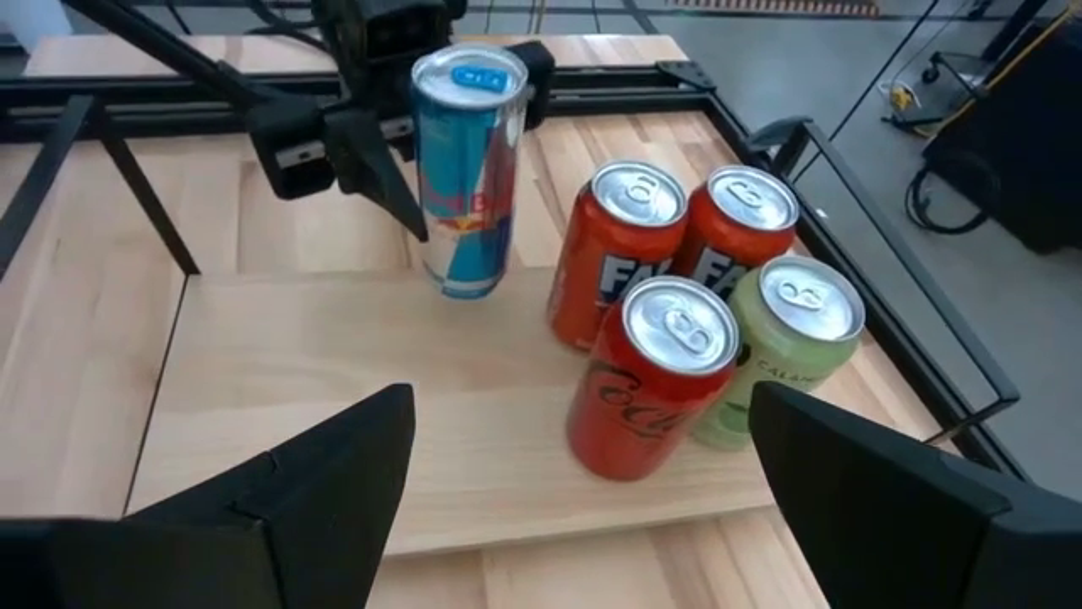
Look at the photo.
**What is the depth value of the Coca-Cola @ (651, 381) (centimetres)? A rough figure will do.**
24 centimetres

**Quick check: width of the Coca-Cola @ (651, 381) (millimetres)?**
57 millimetres

